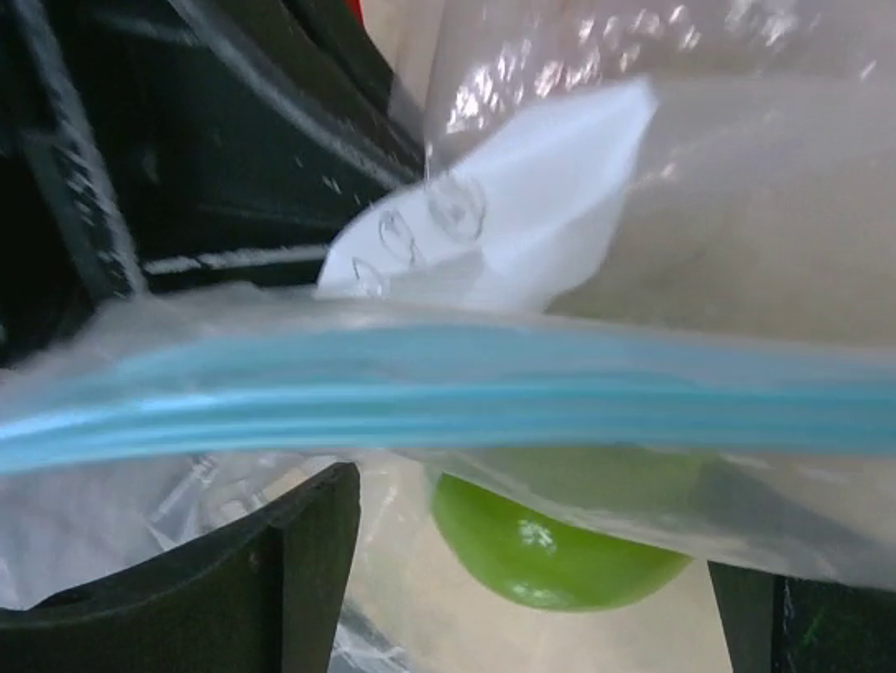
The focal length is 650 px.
Input: Please report the distance between the fingertips and the green apple near (544, 563). Roughly is fine.
Output: 2 cm
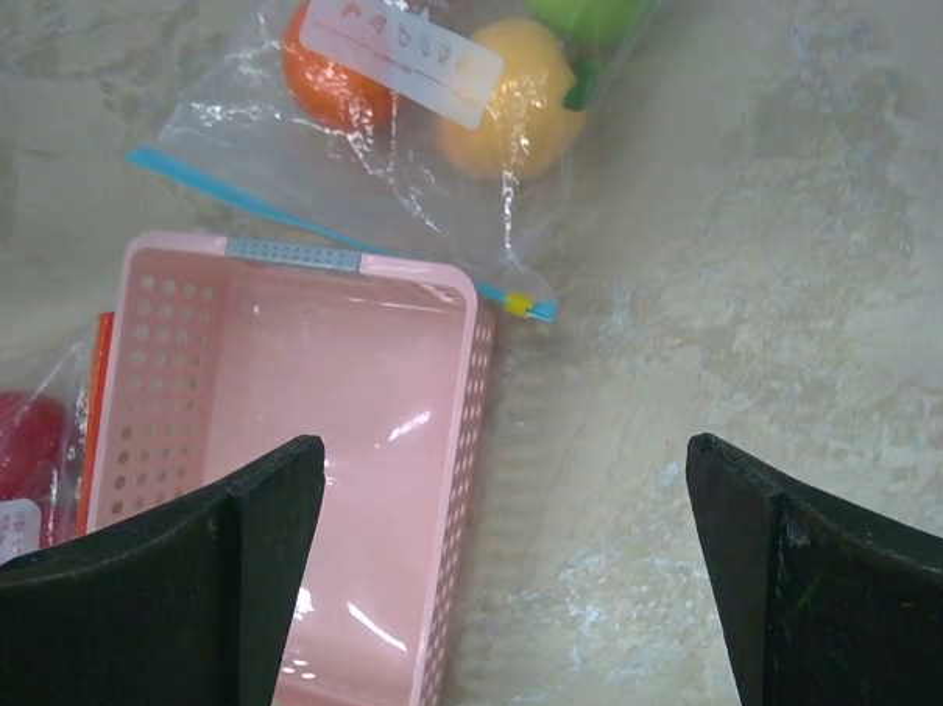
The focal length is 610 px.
Input: Please report the distance between the fingertips and the white label near (416, 58).
(A) 5 cm (B) 26 cm (C) 8 cm (D) 15 cm
Output: B
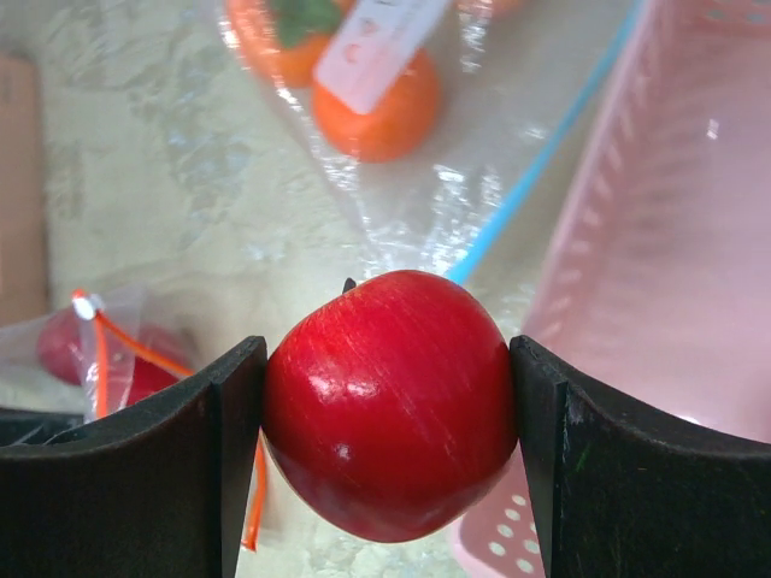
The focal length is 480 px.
Input: Please report the distance between the fingertips and the pink basket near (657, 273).
(A) 27 cm (B) 18 cm (C) 12 cm
Output: B
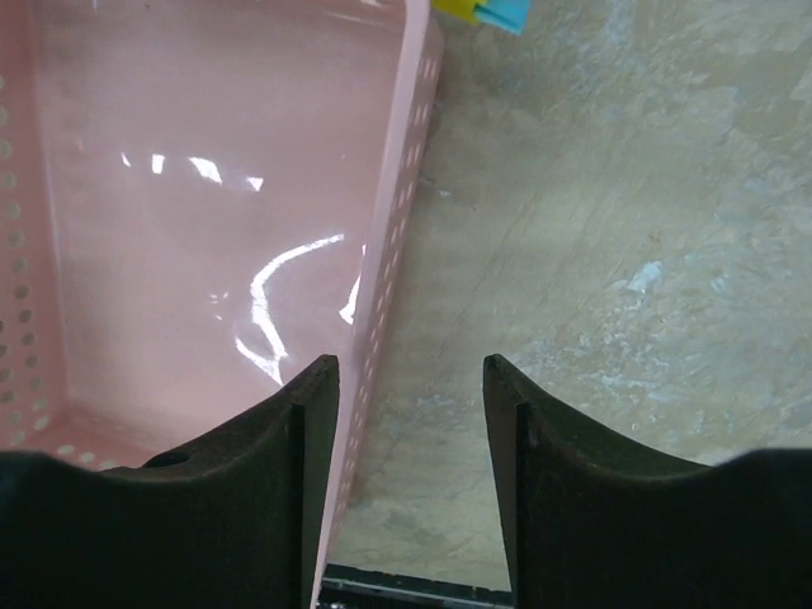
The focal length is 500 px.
Input: Please report the distance between the fingertips and the pink basket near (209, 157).
(A) 30 cm (B) 8 cm (C) 16 cm (D) 59 cm
Output: C
